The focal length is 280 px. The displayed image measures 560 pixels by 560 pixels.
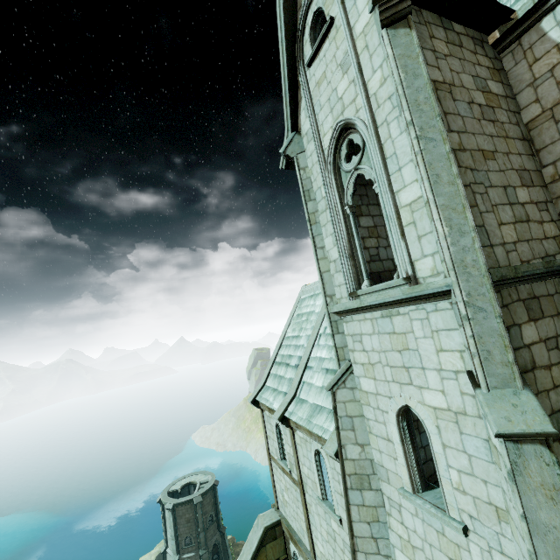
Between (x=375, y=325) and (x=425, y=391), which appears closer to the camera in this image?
(x=425, y=391)

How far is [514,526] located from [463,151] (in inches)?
233

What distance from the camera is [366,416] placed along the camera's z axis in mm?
7168

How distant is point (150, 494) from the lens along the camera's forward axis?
7344 cm

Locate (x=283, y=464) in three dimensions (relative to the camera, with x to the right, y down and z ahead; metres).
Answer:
(0.15, 8.73, 13.27)

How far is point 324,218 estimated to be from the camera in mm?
7887

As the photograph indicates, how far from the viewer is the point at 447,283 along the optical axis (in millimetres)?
4566

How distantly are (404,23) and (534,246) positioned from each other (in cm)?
466

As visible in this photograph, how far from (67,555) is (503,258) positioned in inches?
3816

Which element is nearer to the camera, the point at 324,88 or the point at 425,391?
the point at 425,391

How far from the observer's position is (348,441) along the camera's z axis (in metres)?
7.32

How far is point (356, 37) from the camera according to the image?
6.06 meters

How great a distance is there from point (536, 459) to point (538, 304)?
250 cm

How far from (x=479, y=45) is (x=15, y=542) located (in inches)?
4132

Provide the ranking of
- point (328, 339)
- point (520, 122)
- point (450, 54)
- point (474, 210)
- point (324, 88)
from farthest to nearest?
point (328, 339) > point (324, 88) > point (520, 122) > point (450, 54) > point (474, 210)

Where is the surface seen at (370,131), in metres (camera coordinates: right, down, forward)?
(1.93, -3.15, 5.95)

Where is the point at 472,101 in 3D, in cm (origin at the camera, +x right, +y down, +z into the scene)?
(376, -347, 546)

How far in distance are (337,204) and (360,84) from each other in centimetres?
259

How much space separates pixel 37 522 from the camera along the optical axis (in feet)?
220

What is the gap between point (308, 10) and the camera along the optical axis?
24.9 feet

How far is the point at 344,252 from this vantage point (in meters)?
7.16

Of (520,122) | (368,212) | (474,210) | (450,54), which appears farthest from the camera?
(368,212)

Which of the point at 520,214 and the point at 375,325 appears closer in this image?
the point at 520,214
